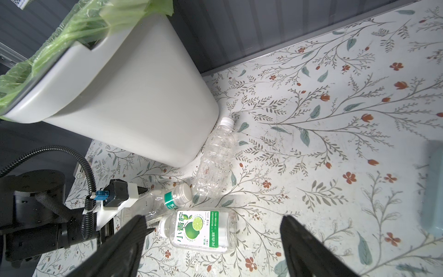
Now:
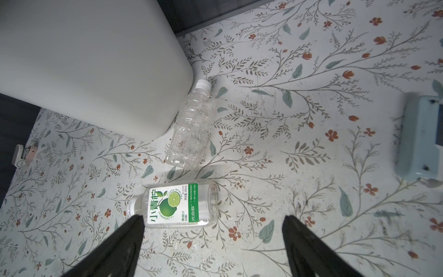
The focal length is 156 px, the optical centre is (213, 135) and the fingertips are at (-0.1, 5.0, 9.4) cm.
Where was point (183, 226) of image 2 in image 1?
[204, 249]
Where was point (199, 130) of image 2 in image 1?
[221, 162]
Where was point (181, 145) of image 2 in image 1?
[206, 173]
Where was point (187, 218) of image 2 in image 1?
[208, 243]
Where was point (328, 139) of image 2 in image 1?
[346, 181]
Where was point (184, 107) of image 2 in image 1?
[210, 142]
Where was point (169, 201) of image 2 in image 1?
[193, 225]
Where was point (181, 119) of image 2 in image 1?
[206, 152]
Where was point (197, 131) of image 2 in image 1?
[220, 163]
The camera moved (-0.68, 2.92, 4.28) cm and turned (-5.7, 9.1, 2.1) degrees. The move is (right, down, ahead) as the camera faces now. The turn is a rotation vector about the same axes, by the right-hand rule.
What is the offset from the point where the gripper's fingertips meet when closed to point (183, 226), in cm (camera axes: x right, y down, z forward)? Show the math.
Match in image 1: (204, 249)
Lens distortion: small
With the camera's turn undone = (204, 249) rotated by (5.7, -9.1, -2.1) degrees = (184, 229)
Parallax in y = 229 − 226 = 3 px, too small to triangulate
Estimated depth ≈ 23.5 cm
Right of the camera ≈ -4.6 cm
Down from the camera ≈ 12.9 cm
From the fingertips = (right, down, depth) − fingertips = (-4.6, 12.9, 23.5) − (-0.1, 5.0, 9.4) = (-4.5, 7.9, 14.1) cm
Between the fingers? no
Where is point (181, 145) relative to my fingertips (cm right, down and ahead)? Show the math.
Match in image 1: (206, 173)
Lens distortion: small, but non-square pixels can throw off triangulation
Estimated depth ≈ 25.5 cm
Right of the camera = (x − centre x) × depth ÷ focal length = (181 − 213) × 25.5 ÷ 156 = -5.2 cm
Down from the camera = (y − centre y) × depth ÷ focal length = (145 − 135) × 25.5 ÷ 156 = 1.6 cm
From the fingertips = (right, down, depth) − fingertips = (-5.2, 1.6, 25.5) − (-0.1, 5.0, 9.4) = (-5.1, -3.4, 16.1) cm
Between the fingers? no
